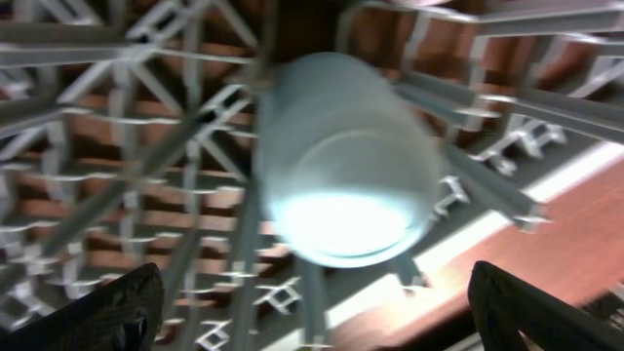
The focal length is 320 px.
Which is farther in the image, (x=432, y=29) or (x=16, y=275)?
(x=16, y=275)

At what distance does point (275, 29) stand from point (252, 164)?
79mm

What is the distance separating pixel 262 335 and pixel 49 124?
200mm

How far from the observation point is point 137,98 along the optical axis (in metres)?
0.176

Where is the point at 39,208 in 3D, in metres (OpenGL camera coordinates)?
(-0.176, -0.022, -0.205)

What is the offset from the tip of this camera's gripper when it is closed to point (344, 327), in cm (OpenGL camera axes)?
(3.1, -9.6, -17.4)

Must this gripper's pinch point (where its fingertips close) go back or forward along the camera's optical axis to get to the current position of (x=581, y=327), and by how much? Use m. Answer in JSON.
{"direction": "back", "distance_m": 0.037}

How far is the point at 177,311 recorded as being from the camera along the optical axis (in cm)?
23.8

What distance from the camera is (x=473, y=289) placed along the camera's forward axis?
9.4cm

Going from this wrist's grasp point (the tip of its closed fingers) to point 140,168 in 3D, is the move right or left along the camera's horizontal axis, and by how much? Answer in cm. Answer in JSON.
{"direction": "left", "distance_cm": 6.3}

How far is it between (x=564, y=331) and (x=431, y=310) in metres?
0.229

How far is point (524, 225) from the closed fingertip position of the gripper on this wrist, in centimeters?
9.0

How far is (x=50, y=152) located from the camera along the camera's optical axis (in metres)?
0.176

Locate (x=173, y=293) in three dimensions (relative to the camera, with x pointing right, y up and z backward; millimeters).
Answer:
(-71, -63, -165)

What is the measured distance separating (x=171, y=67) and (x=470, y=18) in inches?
6.50

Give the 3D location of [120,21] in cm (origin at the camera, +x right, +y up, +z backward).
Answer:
(-9.5, 7.7, -15.8)

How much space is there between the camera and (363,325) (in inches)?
10.59

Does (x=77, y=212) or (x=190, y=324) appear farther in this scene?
(x=190, y=324)

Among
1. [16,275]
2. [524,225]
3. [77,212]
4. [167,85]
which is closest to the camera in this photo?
[524,225]

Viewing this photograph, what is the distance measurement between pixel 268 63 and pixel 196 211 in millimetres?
106

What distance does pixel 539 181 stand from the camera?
18.9 cm

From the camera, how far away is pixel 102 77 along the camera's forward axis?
0.168 m

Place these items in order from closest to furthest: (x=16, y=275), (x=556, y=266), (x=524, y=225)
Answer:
1. (x=524, y=225)
2. (x=16, y=275)
3. (x=556, y=266)

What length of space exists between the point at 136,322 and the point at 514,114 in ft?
0.682

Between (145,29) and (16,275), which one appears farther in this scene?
(16,275)

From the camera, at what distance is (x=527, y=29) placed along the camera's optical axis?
0.135 metres

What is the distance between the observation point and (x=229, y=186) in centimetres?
19.4
